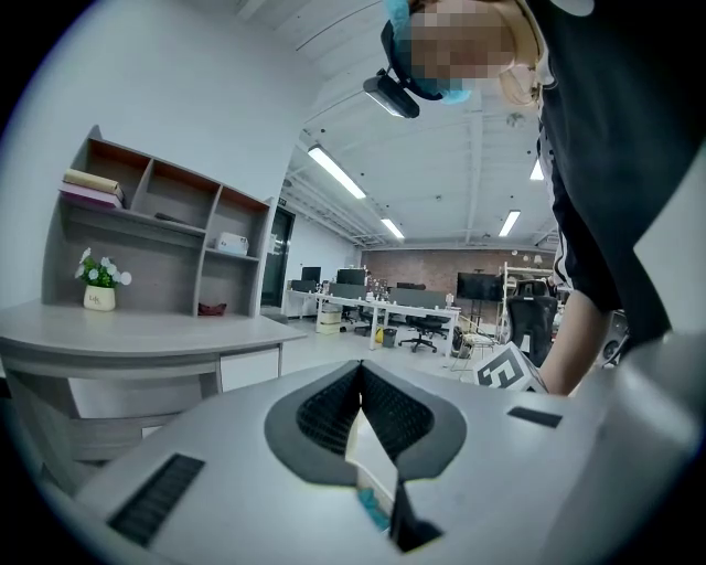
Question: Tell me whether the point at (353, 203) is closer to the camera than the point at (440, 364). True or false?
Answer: false

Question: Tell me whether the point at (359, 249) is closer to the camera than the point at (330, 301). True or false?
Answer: false

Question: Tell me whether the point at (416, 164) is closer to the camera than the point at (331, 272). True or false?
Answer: true

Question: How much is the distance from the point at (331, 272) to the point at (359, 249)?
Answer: They're about 5.1 feet apart.

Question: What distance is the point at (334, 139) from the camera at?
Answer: The point at (334, 139) sits about 6.5 feet away.

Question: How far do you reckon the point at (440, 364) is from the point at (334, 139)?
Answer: Roughly 12.0 feet in a straight line.

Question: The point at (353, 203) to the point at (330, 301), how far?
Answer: Approximately 7.5 feet.

